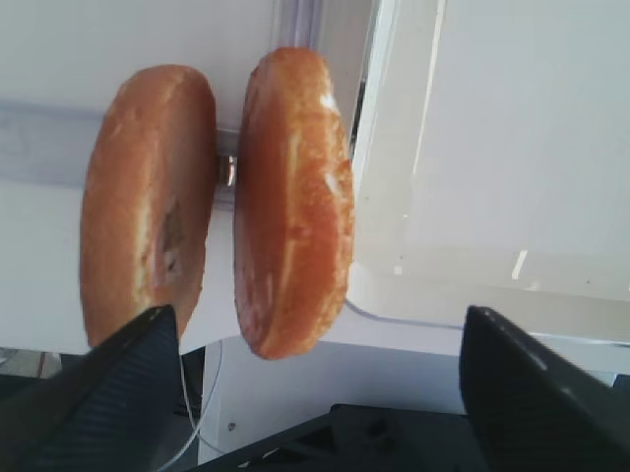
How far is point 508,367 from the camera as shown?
9.2 cm

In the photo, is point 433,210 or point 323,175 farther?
point 433,210

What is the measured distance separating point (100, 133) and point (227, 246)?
0.11 meters

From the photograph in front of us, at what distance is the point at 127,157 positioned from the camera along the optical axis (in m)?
0.12

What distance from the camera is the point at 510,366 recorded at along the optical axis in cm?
9.2

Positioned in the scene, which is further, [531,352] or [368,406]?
[368,406]

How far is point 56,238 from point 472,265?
0.20 m

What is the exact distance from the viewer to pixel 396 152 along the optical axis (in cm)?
21.1

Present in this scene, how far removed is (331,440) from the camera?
0.45 m

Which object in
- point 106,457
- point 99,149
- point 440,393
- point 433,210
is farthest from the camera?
point 440,393

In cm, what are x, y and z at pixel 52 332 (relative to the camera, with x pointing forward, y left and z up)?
(24.9, 13.5, -6.1)

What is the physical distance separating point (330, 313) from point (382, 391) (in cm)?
45.0

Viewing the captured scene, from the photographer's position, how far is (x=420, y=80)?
0.652ft

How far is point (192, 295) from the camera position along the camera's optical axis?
173 millimetres

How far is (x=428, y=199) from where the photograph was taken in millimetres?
220

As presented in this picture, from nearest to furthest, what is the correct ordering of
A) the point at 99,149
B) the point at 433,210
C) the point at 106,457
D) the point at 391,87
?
the point at 106,457 < the point at 99,149 < the point at 391,87 < the point at 433,210

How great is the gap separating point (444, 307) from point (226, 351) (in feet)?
1.15

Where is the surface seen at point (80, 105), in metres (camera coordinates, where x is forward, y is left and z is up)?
(0.202, 0.098, 0.045)

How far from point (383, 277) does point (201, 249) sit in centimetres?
9.1

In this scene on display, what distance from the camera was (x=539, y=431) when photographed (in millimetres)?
81

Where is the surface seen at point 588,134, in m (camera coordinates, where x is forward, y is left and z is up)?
(0.207, -0.116, 0.034)

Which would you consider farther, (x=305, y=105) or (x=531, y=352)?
(x=305, y=105)

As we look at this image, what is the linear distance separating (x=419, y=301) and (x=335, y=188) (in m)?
0.12
